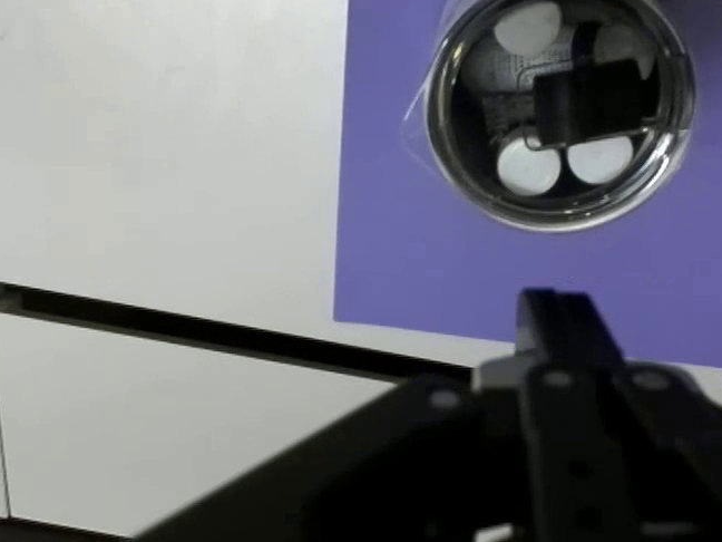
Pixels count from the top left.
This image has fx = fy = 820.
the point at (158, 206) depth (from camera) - 0.406 metres
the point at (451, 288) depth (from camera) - 0.406 metres
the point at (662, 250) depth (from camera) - 0.380 metres
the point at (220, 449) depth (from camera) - 0.480 metres
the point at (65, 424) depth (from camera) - 0.484 metres
